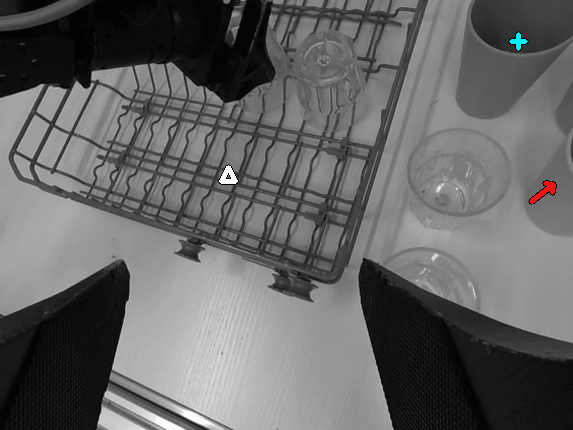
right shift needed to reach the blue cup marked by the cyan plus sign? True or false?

True

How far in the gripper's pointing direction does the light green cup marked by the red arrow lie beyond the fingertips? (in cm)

14.7 centimeters

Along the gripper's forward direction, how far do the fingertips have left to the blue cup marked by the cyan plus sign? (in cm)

29.9 centimeters

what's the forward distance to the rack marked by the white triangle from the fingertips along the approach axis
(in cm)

28.7 centimeters

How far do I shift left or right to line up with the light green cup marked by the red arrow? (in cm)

25.6 centimeters right

